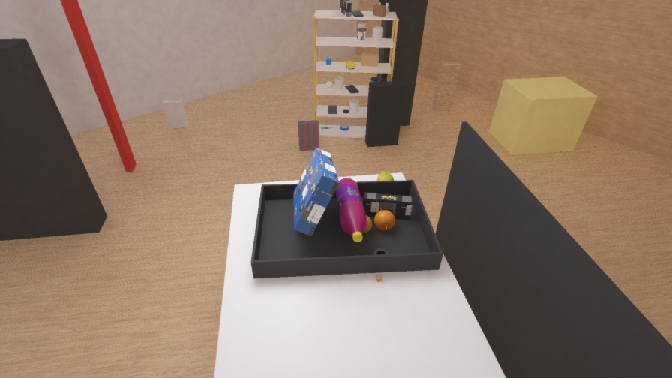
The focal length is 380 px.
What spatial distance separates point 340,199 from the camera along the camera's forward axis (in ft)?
4.379

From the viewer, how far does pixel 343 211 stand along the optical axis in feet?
4.159

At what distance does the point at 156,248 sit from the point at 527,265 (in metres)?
1.958

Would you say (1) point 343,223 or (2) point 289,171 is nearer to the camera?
(1) point 343,223

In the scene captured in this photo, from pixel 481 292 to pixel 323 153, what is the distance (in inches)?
33.66

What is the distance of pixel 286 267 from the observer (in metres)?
1.180

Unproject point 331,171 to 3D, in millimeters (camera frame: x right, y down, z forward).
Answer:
(-13, -56, 1211)

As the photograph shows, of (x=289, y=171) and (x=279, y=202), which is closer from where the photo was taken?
(x=279, y=202)

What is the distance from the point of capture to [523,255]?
4.061 ft

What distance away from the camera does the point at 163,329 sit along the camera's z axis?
1811mm

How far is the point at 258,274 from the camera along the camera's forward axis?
1.189 meters

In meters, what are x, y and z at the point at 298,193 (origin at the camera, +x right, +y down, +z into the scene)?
(-0.132, 0.017, 1.348)

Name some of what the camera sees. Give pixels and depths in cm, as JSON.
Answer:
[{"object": "bottle", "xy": [351, 208], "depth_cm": 125.4}, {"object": "box", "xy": [314, 191], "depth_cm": 114.1}]

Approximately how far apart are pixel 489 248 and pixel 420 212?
0.311m

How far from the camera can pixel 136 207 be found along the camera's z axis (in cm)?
252.6

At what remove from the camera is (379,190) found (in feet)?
4.996

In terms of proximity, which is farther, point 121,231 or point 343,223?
point 121,231

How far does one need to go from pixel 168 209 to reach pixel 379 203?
1.695 metres
